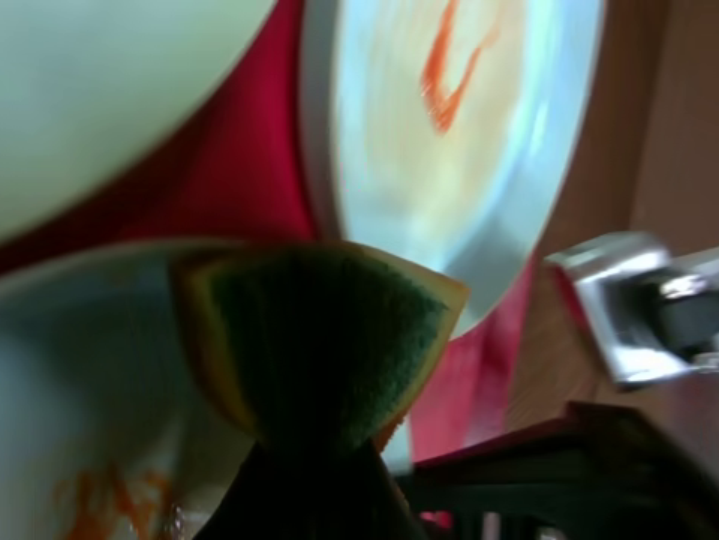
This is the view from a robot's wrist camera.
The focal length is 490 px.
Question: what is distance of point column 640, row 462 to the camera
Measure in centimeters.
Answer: 14.0

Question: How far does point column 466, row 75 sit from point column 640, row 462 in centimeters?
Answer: 13.8

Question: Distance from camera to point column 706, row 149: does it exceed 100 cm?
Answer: no

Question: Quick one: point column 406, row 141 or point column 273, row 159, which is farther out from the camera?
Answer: point column 406, row 141

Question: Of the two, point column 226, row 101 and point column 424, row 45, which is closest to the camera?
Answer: point column 226, row 101

